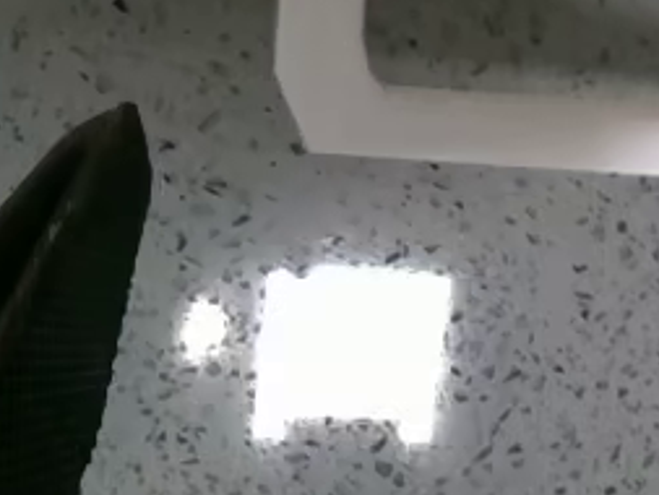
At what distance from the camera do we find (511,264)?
20.0 centimetres

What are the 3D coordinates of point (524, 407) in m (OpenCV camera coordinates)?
(0.049, 0.040, 0.212)

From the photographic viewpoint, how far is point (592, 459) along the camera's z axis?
218 millimetres

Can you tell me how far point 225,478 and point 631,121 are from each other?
128mm

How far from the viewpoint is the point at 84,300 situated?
0.326 feet

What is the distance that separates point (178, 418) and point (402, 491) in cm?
5.9

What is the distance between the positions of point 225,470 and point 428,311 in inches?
2.45

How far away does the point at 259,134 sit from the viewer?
0.612ft

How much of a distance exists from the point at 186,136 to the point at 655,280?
118 mm

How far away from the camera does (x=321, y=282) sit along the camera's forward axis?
0.20 meters

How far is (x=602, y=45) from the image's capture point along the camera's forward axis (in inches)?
7.29

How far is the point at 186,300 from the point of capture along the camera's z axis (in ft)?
0.65

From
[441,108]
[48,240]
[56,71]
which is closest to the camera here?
[48,240]

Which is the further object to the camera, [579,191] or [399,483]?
[399,483]

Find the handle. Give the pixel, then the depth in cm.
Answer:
[644, 141], 14.8 cm

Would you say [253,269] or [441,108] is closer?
[441,108]

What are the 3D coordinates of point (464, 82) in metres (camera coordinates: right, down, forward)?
(0.031, -0.037, 0.186)

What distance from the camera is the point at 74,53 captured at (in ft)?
0.59
